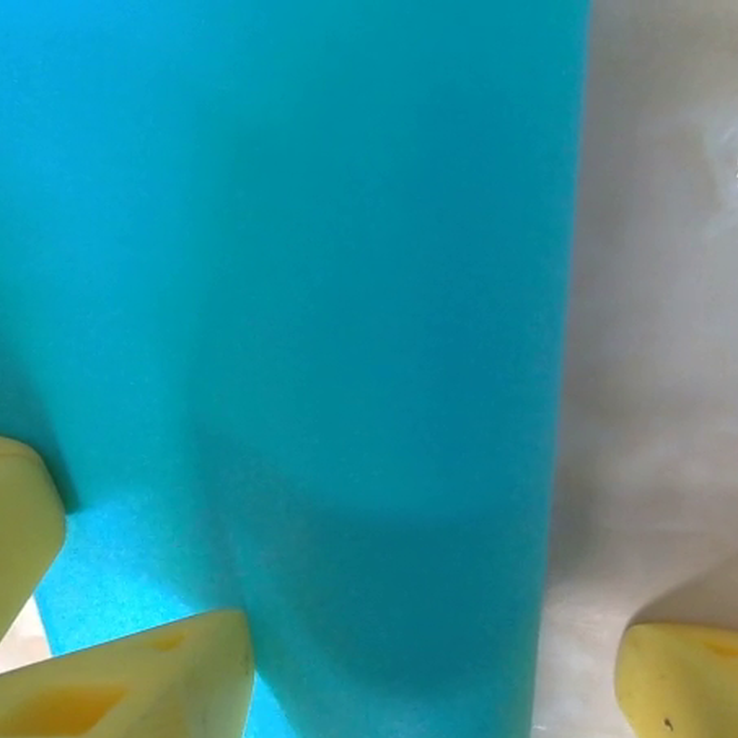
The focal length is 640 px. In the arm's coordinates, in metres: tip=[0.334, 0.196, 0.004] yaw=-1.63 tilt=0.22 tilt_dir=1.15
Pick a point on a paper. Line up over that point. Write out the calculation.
Paper: at (279, 292)
Going straight down, the gripper lands at: (448, 639)
Gap right in the picture ≈ -0.018 m
Gap up in the picture ≈ 0.052 m
Picture right, in the arm's axes = (cos(yaw), sin(yaw)) = (cos(-1.63), sin(-1.63)) = (-0.059, -0.998)
Picture up, in the arm's axes = (-sin(yaw), cos(yaw)) = (0.998, -0.059)
Move = gap right × picture right + gap up × picture up = -0.018 × (-0.059, -0.998) + 0.052 × (0.998, -0.059) = (0.053, 0.015) m
New position = tip + move = (0.334, 0.196) + (0.053, 0.015) = (0.387, 0.211) m
Length of the move = √(0.053² + 0.015²) = 0.055 m
Lined up to begin with (within 0.02 m)? 0.055 ≥ 0.02, so no
